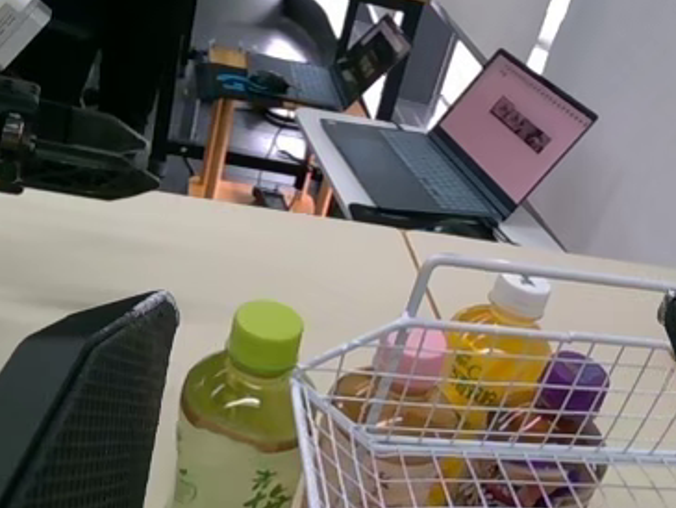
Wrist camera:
What margin of depth does point column 347, row 167 have over point column 180, row 440 in inches? Return JSON. Answer: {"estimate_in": 31.0}
Okay, point column 86, row 345 versus point column 93, row 173: which one's closer to the camera? Return JSON. Answer: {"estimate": "point column 86, row 345"}
I'd like the distance from the camera to point column 93, row 191. Use inches. Return JSON. Answer: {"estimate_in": 17.3}
Under 10 inches from the camera, point column 500, row 368? Return JSON. Answer: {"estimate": false}
point column 150, row 343 further than 9 inches from cam
Return JSON. Answer: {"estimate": false}
